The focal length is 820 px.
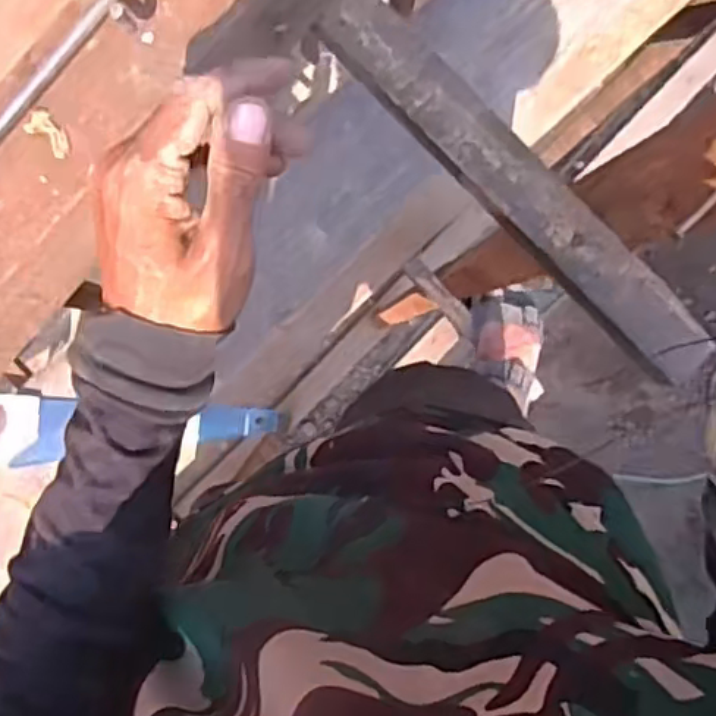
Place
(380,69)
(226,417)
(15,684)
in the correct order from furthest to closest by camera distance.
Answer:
(226,417), (380,69), (15,684)

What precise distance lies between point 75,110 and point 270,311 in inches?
33.44

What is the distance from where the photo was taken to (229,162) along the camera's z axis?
30.8cm

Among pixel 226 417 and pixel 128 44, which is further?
pixel 226 417

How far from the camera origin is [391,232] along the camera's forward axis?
1.37 meters

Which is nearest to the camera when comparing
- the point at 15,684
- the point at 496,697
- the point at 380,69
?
the point at 496,697

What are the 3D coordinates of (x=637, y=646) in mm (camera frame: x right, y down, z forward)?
(88, 92, 263)

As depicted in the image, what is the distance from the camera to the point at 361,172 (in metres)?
1.33

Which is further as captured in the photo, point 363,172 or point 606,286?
point 363,172

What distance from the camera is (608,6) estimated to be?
132.5cm

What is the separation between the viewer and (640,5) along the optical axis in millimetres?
1328

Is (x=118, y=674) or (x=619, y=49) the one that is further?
(x=619, y=49)

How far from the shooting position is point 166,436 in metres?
0.35

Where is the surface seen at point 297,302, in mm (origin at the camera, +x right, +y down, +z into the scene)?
(-101, -89, 1339)

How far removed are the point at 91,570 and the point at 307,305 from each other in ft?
3.35

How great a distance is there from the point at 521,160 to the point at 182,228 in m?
0.37

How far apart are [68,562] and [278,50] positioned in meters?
0.38

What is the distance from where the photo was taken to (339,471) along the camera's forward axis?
1.700 feet

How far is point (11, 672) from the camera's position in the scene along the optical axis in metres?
0.34

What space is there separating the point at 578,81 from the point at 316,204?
455 mm

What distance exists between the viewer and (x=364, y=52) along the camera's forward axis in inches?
24.19

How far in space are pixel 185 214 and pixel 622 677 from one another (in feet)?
0.72

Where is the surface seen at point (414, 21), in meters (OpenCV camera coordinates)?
(0.091, -0.556, 1.398)
